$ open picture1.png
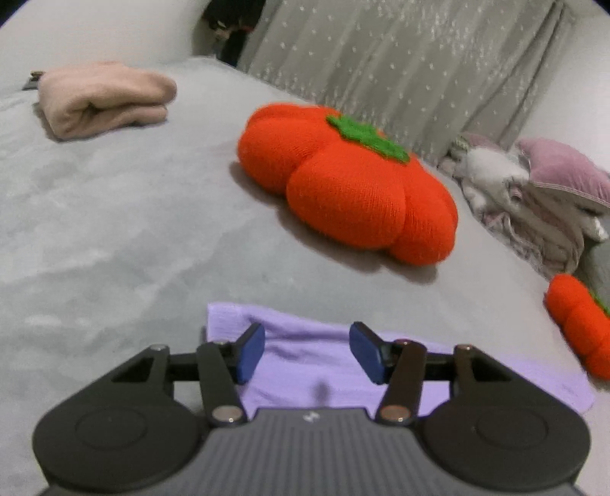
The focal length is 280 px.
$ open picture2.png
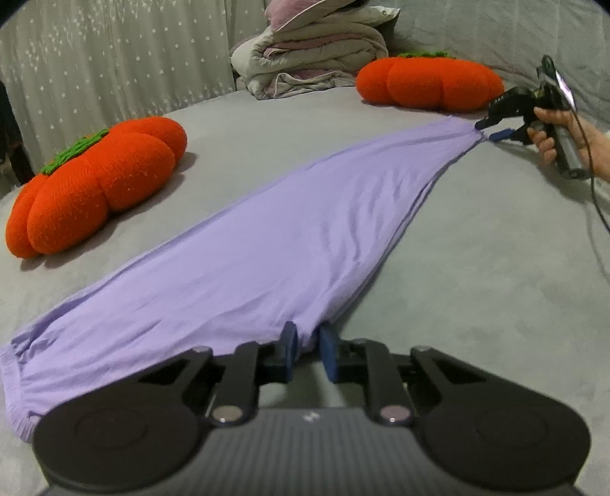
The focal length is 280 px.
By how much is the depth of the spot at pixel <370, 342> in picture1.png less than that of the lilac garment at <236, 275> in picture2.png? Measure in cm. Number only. 9.7
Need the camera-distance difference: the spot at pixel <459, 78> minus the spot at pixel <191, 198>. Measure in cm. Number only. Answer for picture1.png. 136.3
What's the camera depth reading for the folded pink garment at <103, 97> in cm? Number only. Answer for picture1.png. 27.1
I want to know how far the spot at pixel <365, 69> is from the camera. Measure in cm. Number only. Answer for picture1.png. 175.4
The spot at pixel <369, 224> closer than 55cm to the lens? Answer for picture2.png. Yep
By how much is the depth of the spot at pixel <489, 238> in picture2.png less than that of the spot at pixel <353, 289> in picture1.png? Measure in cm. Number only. 7.0
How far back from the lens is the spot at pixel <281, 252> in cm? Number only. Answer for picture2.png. 22.2
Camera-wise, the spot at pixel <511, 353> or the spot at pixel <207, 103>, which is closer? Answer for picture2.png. spot at pixel <511, 353>
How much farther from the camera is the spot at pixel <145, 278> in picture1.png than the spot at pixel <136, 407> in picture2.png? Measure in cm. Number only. 13.2
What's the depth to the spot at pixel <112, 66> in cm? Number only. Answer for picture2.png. 131.5
